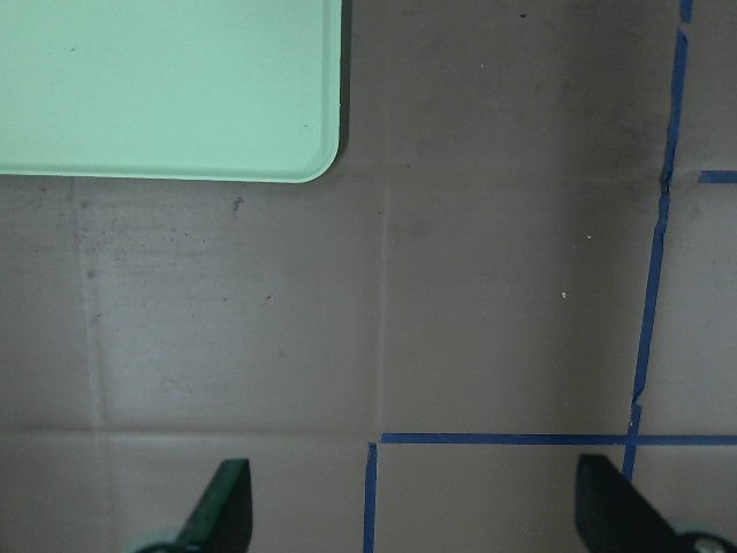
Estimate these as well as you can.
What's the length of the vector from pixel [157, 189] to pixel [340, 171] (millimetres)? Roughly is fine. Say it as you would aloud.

One hundred forty-eight millimetres.

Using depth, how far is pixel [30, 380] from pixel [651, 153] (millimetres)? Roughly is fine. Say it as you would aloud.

Five hundred fifty-three millimetres.

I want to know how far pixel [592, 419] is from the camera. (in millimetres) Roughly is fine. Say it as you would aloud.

Four hundred seventy-four millimetres.

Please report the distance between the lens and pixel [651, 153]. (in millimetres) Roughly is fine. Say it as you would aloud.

Four hundred thirty millimetres.

